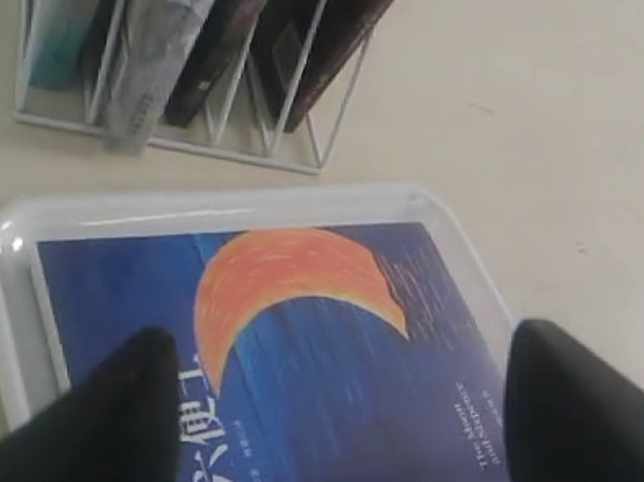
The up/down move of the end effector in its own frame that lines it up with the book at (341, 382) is 5.0 inches down.
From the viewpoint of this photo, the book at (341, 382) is 14.0 inches away.
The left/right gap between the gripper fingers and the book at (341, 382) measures 0.1 inches to the left.
